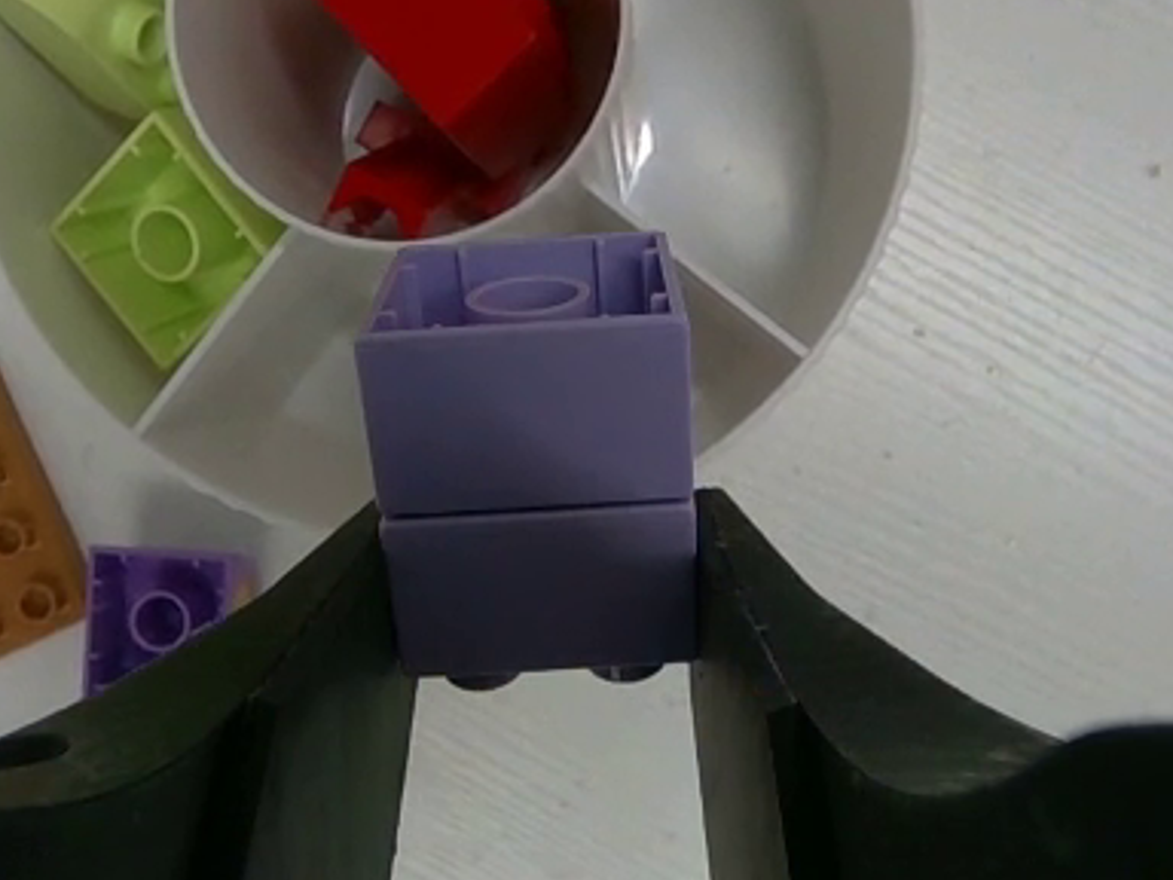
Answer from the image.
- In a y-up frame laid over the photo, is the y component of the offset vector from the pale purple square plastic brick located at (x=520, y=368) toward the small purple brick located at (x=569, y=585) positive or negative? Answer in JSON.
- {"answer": "negative"}
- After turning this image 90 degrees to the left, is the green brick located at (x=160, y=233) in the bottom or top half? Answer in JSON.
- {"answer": "bottom"}
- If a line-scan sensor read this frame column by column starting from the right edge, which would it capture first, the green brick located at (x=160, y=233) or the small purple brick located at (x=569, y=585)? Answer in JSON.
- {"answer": "the small purple brick"}
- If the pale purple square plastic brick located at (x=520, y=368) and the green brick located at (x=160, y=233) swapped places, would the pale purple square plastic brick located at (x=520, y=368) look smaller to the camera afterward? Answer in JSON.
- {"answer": "yes"}
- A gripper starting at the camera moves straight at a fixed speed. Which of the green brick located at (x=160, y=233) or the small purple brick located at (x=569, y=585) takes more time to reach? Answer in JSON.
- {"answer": "the green brick"}
